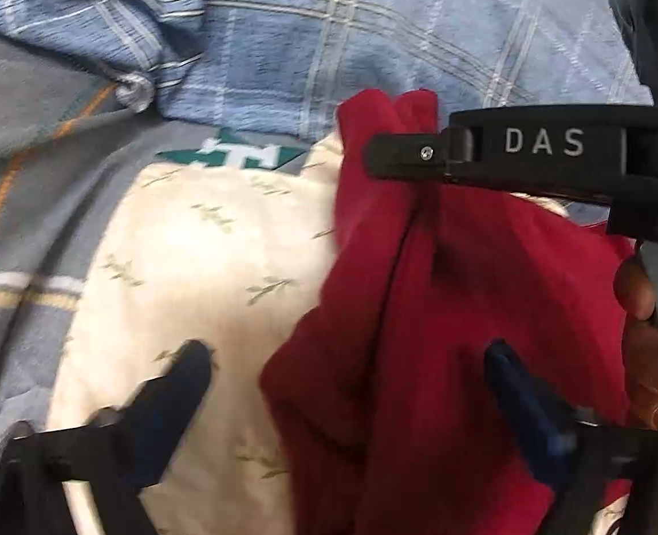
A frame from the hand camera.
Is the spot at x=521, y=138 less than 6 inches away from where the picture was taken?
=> Yes.
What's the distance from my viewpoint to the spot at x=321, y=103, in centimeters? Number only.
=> 25.8
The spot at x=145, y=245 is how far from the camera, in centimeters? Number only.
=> 15.6
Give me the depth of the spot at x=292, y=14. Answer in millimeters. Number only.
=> 207
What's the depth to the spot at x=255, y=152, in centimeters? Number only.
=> 24.3
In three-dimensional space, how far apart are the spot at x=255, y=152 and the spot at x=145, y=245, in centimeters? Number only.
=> 12.0
